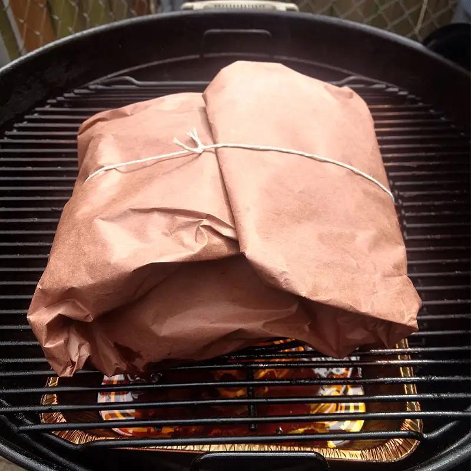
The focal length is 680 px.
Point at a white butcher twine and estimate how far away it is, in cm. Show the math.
Pixel: (238, 146)
Edge pixels: (90, 175), (391, 193)
Size in pixels = sqrt((391 - 90)**2 + (193 - 175)**2) = 302 px
Actual size ~ 29.0 cm
Depth = focal length * actual size / size in pixels = 680 * 29.0 / 302 = 65.3 cm
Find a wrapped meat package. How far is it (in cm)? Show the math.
Pixel: (225, 229)
Edge pixels: (40, 282), (384, 185)
Size in pixels = sqrt((384 - 40)**2 + (282 - 185)**2) = 357 px
Actual size ~ 32.6 cm
Depth = focal length * actual size / size in pixels = 680 * 32.6 / 357 = 62.1 cm
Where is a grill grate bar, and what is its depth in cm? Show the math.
Pixel: (252, 440)
Edge pixels: (78, 447), (424, 435)
Size in pixels = sqrt((424 - 78)**2 + (447 - 435)**2) = 346 px
Actual size ~ 31.6 cm
Depth = focal length * actual size / size in pixels = 680 * 31.6 / 346 = 62.1 cm
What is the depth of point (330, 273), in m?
0.600
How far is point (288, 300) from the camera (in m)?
0.616
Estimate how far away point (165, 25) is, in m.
0.927
